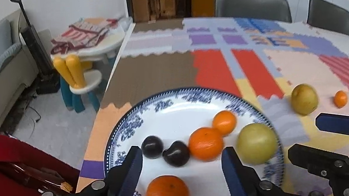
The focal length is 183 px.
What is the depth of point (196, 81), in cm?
32.2
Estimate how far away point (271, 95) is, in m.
0.29
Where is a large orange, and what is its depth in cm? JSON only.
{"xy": [205, 143], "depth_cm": 18.7}
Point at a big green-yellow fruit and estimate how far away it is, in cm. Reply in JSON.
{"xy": [256, 143], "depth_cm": 17.5}
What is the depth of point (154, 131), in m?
0.24
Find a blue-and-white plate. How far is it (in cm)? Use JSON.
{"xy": [122, 140], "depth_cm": 21.9}
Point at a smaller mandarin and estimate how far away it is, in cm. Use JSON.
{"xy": [224, 122], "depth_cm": 21.7}
